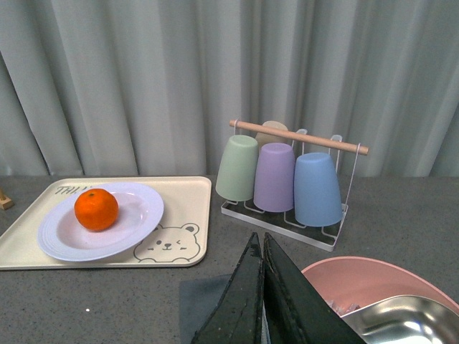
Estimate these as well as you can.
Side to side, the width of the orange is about 0.074 m.
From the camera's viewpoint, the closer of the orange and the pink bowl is the pink bowl.
